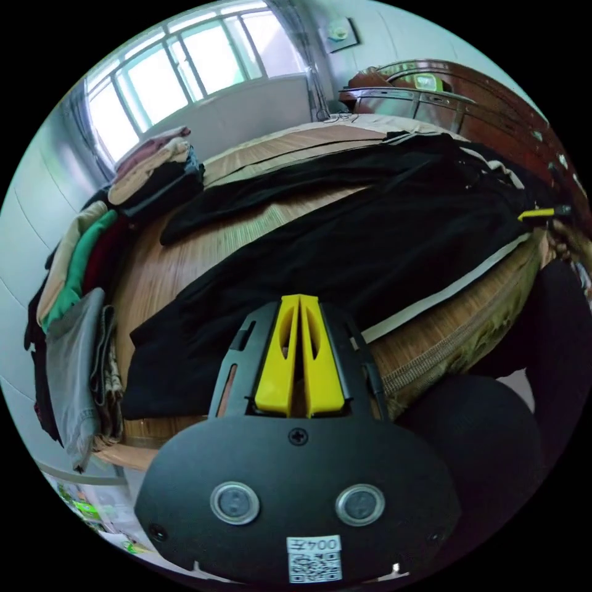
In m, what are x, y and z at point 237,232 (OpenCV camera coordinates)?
(-0.110, -0.123, 0.285)

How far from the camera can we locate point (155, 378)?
0.152m

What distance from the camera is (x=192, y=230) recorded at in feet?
1.120

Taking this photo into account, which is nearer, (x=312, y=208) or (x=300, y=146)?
(x=312, y=208)

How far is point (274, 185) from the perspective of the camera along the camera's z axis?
1.141 feet

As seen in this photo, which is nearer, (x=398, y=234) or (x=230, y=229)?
(x=398, y=234)

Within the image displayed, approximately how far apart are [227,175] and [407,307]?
72.6cm

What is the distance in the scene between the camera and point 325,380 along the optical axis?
0.069 m

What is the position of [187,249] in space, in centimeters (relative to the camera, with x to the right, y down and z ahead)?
(-22.9, -10.7, 30.3)

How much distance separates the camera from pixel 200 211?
0.358 m

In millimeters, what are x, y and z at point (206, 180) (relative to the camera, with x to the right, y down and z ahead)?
(-409, -536, 589)

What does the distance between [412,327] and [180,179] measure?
0.733 metres

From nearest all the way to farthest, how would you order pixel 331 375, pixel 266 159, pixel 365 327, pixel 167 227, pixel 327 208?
pixel 331 375 < pixel 365 327 < pixel 327 208 < pixel 167 227 < pixel 266 159

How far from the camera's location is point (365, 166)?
320 millimetres

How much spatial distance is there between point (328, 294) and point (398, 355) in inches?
3.47

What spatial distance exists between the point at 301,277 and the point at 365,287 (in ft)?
0.227

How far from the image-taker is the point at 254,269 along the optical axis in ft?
0.679

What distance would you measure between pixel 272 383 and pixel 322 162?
501mm

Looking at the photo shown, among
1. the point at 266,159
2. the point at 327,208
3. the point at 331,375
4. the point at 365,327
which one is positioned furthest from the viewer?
the point at 266,159

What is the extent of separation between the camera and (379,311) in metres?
0.155

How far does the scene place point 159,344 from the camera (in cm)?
17.5

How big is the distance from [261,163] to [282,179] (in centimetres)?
28.3
